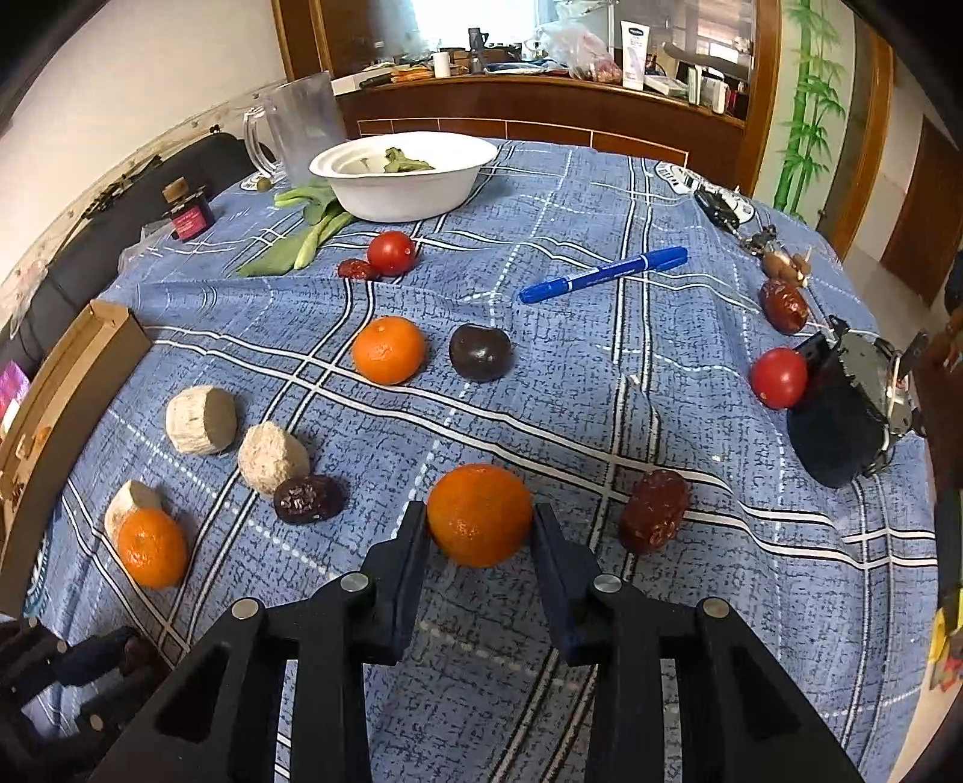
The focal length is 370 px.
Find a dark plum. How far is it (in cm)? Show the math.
Position in the image: (480, 353)
Edge pixels: (448, 349), (513, 359)
Size in pixels = √((513 − 448)² + (359 − 349)²) = 66 px
Physical size ≈ 2.9 cm
Depth = focal length × physical size / size in pixels = 370 × 2.9 / 66 = 16.3 cm
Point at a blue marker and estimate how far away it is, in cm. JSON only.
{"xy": [602, 274], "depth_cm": 20.0}
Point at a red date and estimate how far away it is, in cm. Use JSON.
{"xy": [655, 511], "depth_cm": 10.8}
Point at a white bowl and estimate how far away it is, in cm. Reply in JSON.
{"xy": [398, 181], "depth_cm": 21.0}
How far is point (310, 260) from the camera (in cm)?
24.1
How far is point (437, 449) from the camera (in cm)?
14.8
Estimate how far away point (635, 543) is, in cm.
10.9
